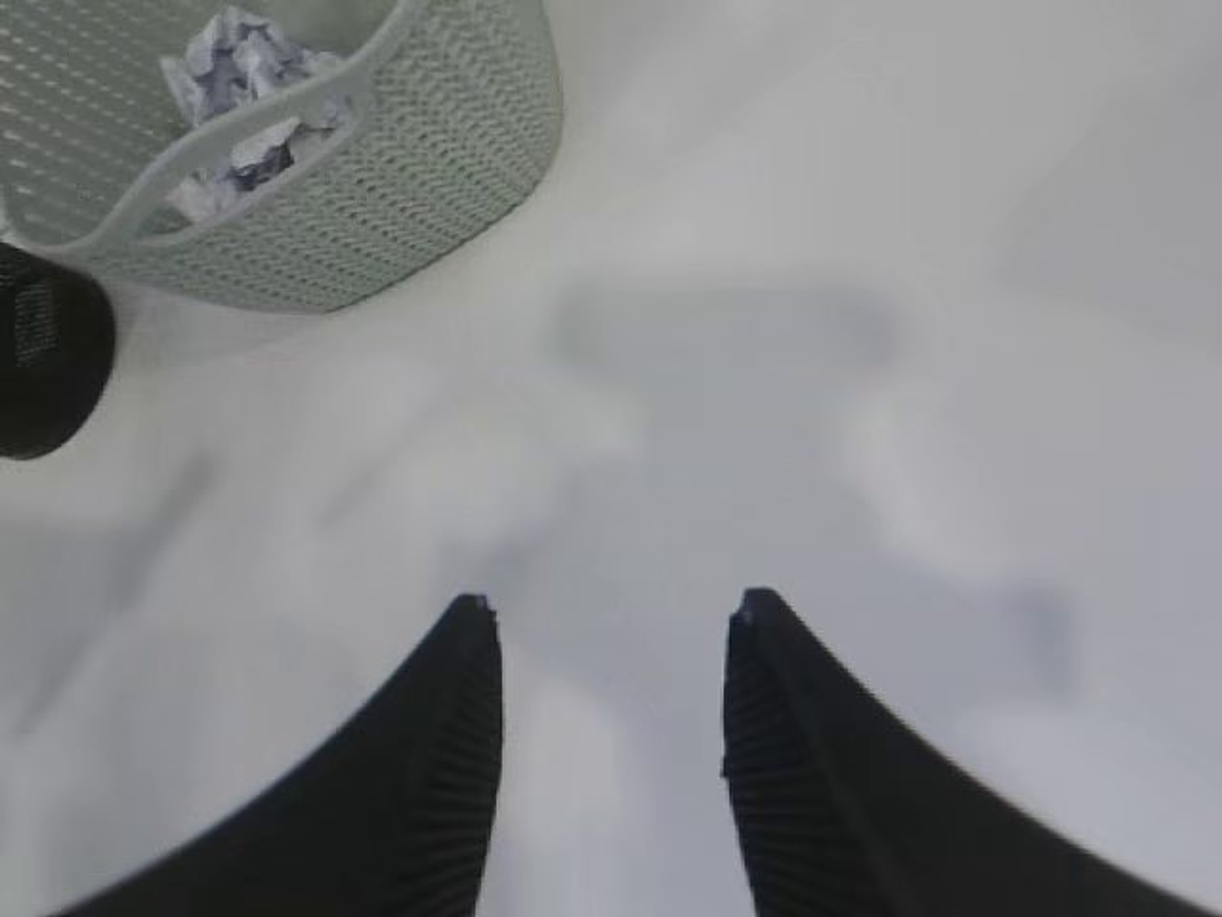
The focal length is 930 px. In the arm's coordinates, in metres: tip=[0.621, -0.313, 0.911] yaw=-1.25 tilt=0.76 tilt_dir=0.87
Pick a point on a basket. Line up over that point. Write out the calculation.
Basket: at (447, 81)
Spot straight below the gripper: (819, 612)
Gap right in the picture ≈ -0.070 m
Gap up in the picture ≈ 0.129 m
Picture right, in the arm's axes = (cos(yaw), sin(yaw)) = (cos(-1.25), sin(-1.25)) = (0.315, -0.949)
Picture up, in the arm's axes = (-sin(yaw), cos(yaw)) = (0.949, 0.315)
Move = gap right × picture right + gap up × picture up = -0.070 × (0.315, -0.949) + 0.129 × (0.949, 0.315) = (0.100, 0.107) m
Goal = tip + move = (0.621, -0.313) + (0.100, 0.107) = (0.721, -0.206) m
Distance to move = √(0.100² + 0.107²) = 0.146 m
Lined up already (within 0.02 m)? 0.146 ≥ 0.02, so no
